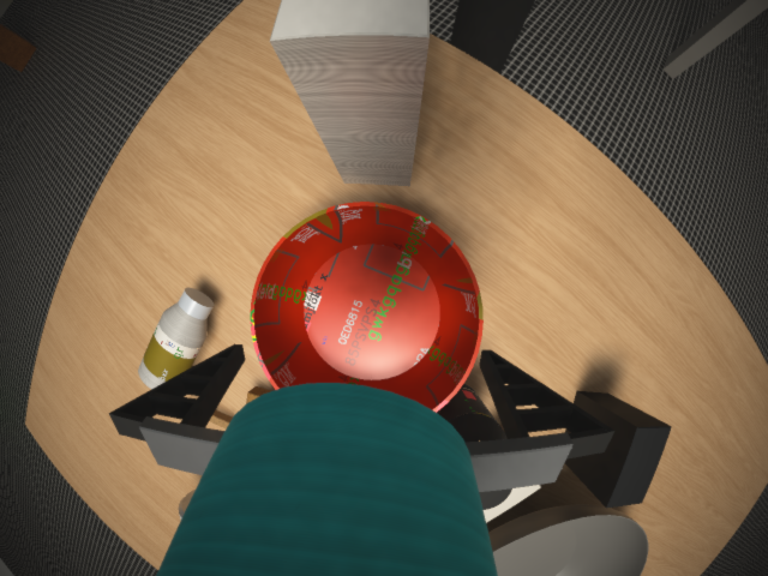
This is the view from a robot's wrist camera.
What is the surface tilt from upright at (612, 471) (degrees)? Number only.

0

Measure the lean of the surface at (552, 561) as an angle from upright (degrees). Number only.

90

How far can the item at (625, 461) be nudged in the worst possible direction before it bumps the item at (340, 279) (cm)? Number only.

13

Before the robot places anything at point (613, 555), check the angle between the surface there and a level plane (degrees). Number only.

50

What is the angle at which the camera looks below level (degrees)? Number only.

88

